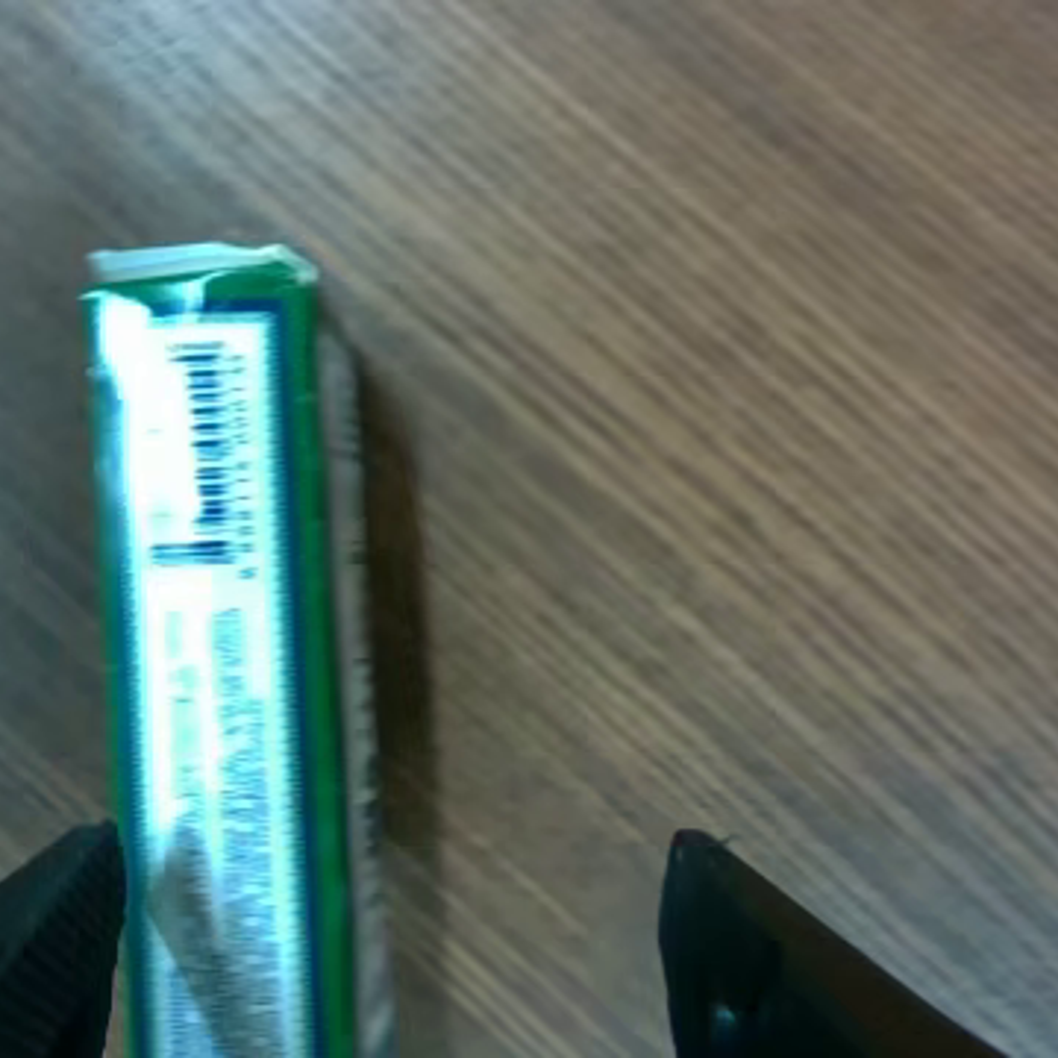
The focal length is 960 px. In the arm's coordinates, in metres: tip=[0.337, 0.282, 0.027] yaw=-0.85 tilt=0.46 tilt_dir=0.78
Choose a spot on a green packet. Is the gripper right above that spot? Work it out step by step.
Green packet: at (227, 430)
Going straight down, the gripper lands at: (398, 783)
Offset right in the image ≈ -0.017 m
Offset up in the image ≈ 0.044 m
Image right, in the arm's axes = (cos(yaw), sin(yaw)) = (cos(-0.85), sin(-0.85)) = (0.660, -0.751)
Image up, in the arm's axes = (-sin(yaw), cos(yaw)) = (0.751, 0.660)
Move = offset right · image right + offset up · image up = -0.017 · (0.660, -0.751) + 0.044 · (0.751, 0.660) = (0.022, 0.042) m
New position = tip + move = (0.337, 0.282) + (0.022, 0.042) = (0.359, 0.324) m
Length of the move = √(0.022² + 0.042²) = 0.047 m
Lined up (within 0.02 m)? 0.047 ≥ 0.02, so no
